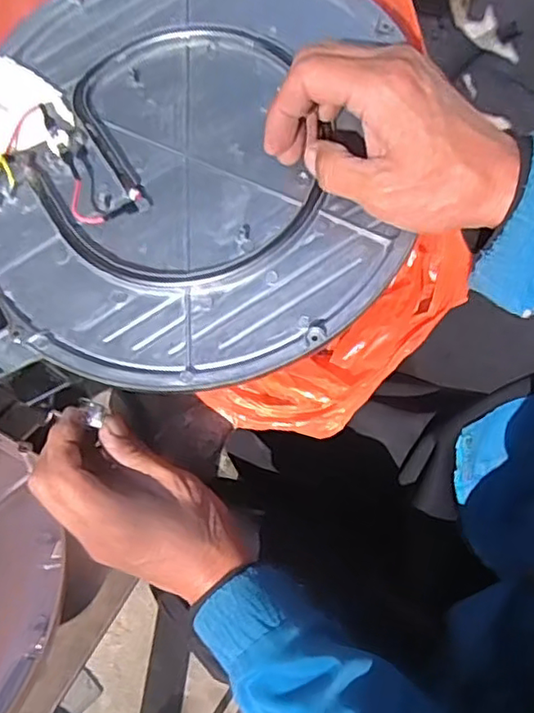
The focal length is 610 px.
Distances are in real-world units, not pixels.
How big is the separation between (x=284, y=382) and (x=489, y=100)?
1262 mm

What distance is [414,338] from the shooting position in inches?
17.14

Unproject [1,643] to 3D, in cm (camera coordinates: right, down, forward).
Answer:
(-16.1, 17.4, 35.8)

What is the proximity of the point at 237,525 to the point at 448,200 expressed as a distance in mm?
320

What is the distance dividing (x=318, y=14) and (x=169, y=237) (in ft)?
0.604

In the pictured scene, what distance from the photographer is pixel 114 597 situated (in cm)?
41.3

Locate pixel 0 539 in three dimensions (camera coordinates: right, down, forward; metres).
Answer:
(-0.177, 0.125, 0.408)

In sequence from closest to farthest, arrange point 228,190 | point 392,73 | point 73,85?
point 392,73 → point 228,190 → point 73,85

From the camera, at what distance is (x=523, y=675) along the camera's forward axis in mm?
402

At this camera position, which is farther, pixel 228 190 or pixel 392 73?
pixel 228 190

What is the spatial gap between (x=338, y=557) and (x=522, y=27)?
1396mm

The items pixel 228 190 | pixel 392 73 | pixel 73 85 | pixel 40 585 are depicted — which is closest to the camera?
pixel 392 73

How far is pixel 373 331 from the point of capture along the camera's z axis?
0.414 m

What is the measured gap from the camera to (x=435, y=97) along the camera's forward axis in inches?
13.49

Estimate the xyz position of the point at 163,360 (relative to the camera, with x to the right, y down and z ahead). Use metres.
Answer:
(-0.062, 0.006, 0.385)

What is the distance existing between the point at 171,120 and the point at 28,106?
0.324ft

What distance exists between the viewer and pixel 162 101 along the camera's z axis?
45.8 centimetres

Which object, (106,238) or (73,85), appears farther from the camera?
(73,85)

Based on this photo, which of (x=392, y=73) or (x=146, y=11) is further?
(x=146, y=11)

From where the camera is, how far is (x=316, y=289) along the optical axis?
386 millimetres

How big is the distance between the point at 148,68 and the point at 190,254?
14.5cm

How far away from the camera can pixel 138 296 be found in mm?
403

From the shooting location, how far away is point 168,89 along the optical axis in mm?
461
